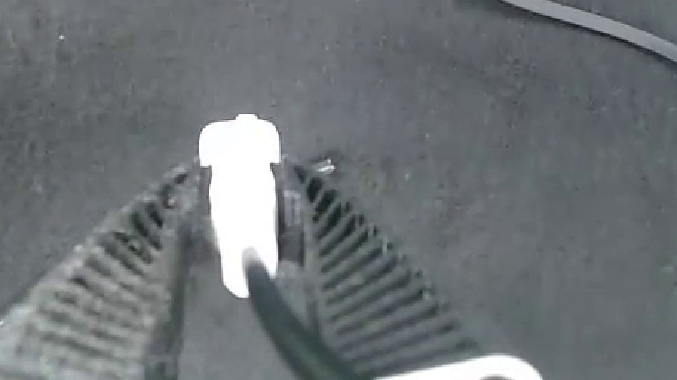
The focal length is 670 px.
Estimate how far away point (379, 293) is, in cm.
9.2
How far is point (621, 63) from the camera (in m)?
0.22
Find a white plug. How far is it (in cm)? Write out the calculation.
Position in the image: (238, 149)
Endpoints: (211, 206), (276, 206)
Size in the image = 276 - 211 = 65 px
Actual size ≈ 1.2 cm
Distance = focal length * actual size / size in the image = 670 * 1.2 / 65 = 12.4 cm
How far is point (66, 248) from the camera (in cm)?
19.9
